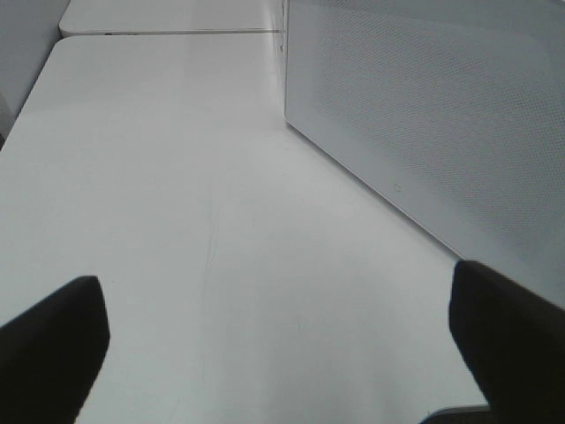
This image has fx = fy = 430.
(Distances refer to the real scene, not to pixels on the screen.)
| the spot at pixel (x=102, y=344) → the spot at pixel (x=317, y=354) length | 267 mm |
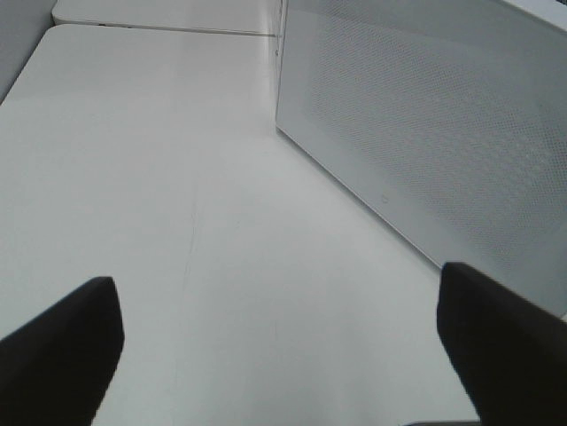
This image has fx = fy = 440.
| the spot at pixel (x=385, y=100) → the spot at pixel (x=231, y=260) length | 204 mm |
